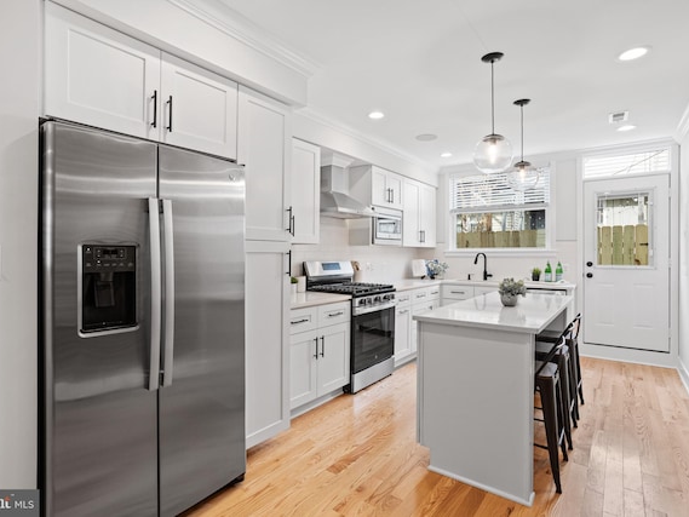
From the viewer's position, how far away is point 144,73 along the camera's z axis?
1888 mm

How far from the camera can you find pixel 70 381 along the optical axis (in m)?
1.51

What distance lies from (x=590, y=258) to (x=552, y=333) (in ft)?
7.29

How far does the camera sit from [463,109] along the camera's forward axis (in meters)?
3.64

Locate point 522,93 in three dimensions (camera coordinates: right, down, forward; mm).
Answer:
(1460, -1351, 3278)

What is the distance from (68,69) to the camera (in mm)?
1626

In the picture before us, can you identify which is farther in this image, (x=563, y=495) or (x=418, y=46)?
(x=418, y=46)

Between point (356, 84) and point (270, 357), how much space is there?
7.08 feet

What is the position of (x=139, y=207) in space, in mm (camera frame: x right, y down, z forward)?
(-886, -220, 1724)

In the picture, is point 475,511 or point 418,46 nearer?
point 475,511

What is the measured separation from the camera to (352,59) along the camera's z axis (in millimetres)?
2739

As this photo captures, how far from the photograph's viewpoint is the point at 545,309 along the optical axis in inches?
107

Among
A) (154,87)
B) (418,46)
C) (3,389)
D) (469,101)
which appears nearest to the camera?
(3,389)

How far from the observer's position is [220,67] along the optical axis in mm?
2186

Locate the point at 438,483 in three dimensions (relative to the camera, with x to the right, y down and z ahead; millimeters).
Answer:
(534, 1273, 2256)

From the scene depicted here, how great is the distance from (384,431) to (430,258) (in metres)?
3.61

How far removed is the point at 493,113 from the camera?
3551 mm

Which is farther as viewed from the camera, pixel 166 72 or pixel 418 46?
pixel 418 46

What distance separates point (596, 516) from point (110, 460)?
7.40 ft

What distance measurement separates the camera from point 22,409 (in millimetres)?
1494

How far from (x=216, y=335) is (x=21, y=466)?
87 centimetres

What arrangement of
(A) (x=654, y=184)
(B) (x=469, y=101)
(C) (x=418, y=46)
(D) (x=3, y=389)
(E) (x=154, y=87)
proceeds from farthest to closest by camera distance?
1. (A) (x=654, y=184)
2. (B) (x=469, y=101)
3. (C) (x=418, y=46)
4. (E) (x=154, y=87)
5. (D) (x=3, y=389)

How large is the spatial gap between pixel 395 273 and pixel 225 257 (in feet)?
12.4
